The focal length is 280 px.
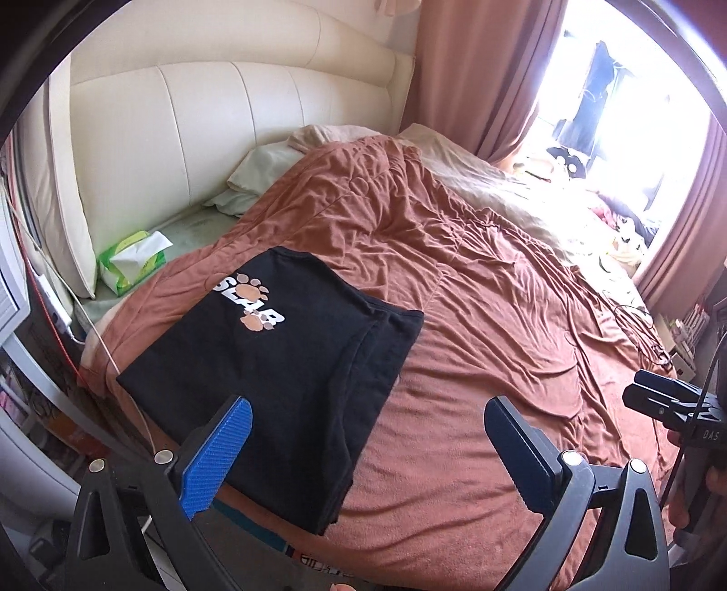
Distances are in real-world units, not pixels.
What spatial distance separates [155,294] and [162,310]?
4.2 centimetres

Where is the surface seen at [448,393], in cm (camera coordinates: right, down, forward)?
(12.7, 11.8, 40.1)

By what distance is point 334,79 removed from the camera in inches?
32.75

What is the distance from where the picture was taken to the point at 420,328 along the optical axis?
0.447 metres

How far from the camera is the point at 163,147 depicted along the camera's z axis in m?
0.398

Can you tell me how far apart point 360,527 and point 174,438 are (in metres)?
0.222

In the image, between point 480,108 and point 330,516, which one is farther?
point 480,108

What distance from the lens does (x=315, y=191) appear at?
1.998 feet

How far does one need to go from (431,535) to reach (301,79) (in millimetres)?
1185

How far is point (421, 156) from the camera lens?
41.72 inches

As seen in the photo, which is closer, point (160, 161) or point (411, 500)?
point (411, 500)

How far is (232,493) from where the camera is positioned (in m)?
0.230

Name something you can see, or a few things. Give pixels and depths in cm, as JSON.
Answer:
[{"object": "green tissue pack", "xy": [131, 264], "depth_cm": 38.5}, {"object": "cream headboard", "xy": [204, 137], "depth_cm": 47.8}, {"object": "rust-brown blanket", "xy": [477, 318], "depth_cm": 55.8}, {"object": "shirt", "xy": [281, 373], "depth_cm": 32.3}]

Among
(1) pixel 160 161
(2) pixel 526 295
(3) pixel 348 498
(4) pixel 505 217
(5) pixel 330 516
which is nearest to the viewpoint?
(5) pixel 330 516

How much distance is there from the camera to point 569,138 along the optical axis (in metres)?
1.298

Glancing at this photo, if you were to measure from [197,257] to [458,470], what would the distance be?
1.927 ft

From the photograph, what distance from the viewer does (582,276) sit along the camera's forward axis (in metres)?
0.818

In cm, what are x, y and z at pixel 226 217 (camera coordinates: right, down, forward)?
(-36.7, -26.1, 64.5)
